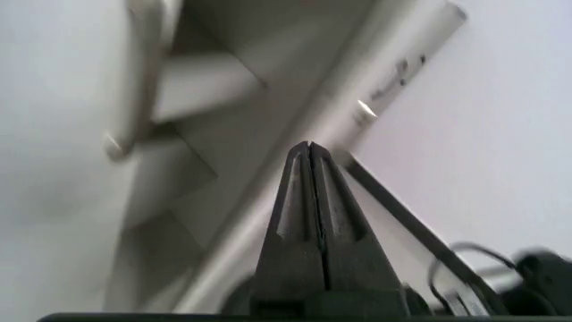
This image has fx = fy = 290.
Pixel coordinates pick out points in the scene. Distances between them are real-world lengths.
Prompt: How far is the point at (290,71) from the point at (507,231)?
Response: 36.6 inches

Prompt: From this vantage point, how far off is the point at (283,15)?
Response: 14.7 inches

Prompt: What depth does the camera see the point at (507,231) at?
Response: 35.7 inches

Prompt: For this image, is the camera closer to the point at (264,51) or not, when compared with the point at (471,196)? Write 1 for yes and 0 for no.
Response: 1

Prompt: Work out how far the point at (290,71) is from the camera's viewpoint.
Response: 15.6 inches

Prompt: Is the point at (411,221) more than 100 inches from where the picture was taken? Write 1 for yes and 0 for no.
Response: 0

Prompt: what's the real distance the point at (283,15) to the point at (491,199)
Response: 35.6 inches

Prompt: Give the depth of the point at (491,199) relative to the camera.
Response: 36.0 inches

